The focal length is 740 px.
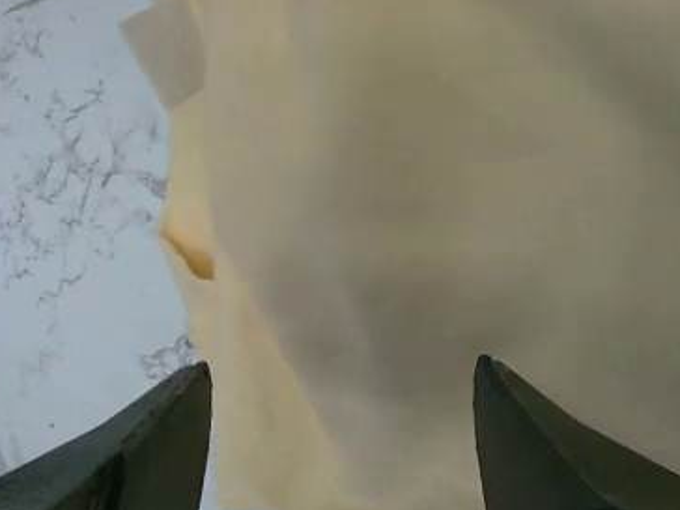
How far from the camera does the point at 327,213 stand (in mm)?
169

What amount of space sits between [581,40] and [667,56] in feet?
0.051

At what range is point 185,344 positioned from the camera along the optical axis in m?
0.292

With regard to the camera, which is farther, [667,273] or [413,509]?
[413,509]

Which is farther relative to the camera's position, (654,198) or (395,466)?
(395,466)

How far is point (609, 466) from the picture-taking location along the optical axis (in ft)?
0.293

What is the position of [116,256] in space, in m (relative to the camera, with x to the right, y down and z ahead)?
(-0.093, 0.001, 0.305)

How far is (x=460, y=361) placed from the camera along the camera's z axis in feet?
0.562

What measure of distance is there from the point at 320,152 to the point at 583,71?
5.8 centimetres

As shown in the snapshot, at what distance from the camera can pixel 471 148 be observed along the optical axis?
0.504 ft

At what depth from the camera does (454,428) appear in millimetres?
181

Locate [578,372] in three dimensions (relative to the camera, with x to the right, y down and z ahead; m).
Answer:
(0.051, 0.025, 0.156)

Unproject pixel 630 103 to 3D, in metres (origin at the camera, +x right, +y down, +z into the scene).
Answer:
(0.053, -0.028, 0.134)

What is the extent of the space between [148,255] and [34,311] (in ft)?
0.416

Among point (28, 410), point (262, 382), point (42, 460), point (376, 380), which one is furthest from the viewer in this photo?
point (28, 410)

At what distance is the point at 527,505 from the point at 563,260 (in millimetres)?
62

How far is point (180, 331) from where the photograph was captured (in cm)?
29.1

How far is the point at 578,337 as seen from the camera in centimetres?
15.4

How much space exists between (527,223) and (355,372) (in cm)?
6.1

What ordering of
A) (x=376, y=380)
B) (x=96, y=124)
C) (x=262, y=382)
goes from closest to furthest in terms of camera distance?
(x=376, y=380), (x=262, y=382), (x=96, y=124)

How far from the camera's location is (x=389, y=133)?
6.24 inches

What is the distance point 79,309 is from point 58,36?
0.127 metres

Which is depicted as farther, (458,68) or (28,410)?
(28,410)
